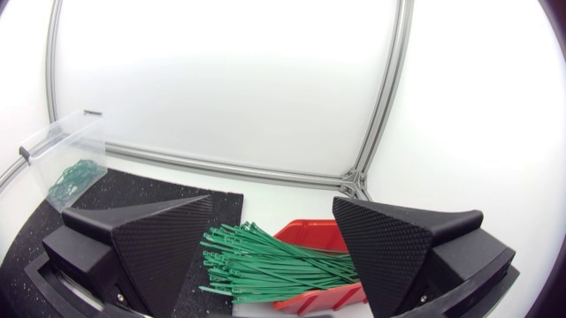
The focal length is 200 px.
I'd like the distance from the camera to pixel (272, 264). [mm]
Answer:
286mm.
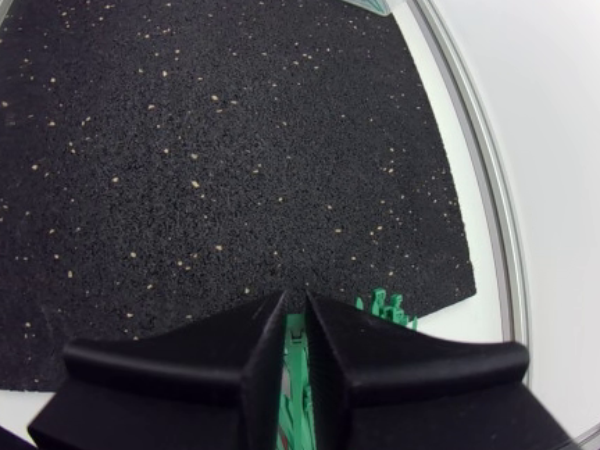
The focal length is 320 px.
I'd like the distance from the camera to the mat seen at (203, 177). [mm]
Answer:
266mm.
